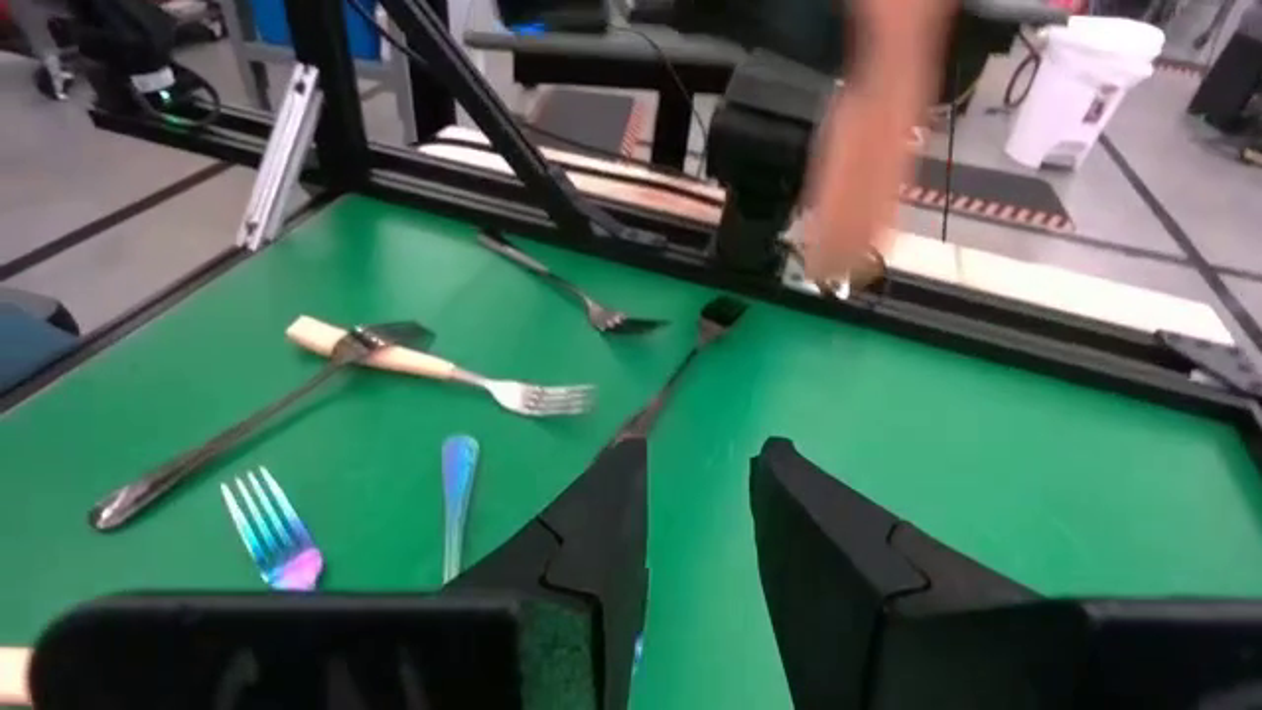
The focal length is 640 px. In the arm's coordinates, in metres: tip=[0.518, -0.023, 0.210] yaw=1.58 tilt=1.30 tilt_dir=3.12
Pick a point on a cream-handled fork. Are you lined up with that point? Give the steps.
Cream-handled fork: pixel (533, 401)
Where the gripper would land if lowered straight down: below the picture
Error right in the picture ≈ -0.055 m
Error up in the picture ≈ 0.229 m
Picture right, in the arm's axes = (cos(yaw), sin(yaw)) = (cos(1.58), sin(1.58)) = (-0.009, 1.000)
Picture up, in the arm's axes = (-sin(yaw), cos(yaw)) = (-1.000, -0.009)
Move = error right × picture right + error up × picture up = -0.055 × (-0.009, 1.000) + 0.229 × (-1.000, -0.009) = (-0.229, -0.057) m
Target = tip + move = (0.518, -0.023) + (-0.229, -0.057) = (0.289, -0.080) m
Distance to move = √((-0.229)² + (-0.057)²) = 0.236 m
Lined up (within 0.02 m)? 0.236 ≥ 0.02, so no
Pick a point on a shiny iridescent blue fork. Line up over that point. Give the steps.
Shiny iridescent blue fork: pixel (273, 533)
Where the gripper would land if lowered straight down: below the picture
Error right in the picture ≈ -0.165 m
Error up in the picture ≈ 0.120 m
Picture right, in the arm's axes = (cos(yaw), sin(yaw)) = (cos(1.58), sin(1.58)) = (-0.009, 1.000)
Picture up, in the arm's axes = (-sin(yaw), cos(yaw)) = (-1.000, -0.009)
Move = error right × picture right + error up × picture up = -0.165 × (-0.009, 1.000) + 0.120 × (-1.000, -0.009) = (-0.119, -0.166) m
Target = tip + move = (0.518, -0.023) + (-0.119, -0.166) = (0.399, -0.189) m
Distance to move = √((-0.119)² + (-0.166)²) = 0.204 m
Lined up to begin with (within 0.02 m)? 0.204 ≥ 0.02, so no
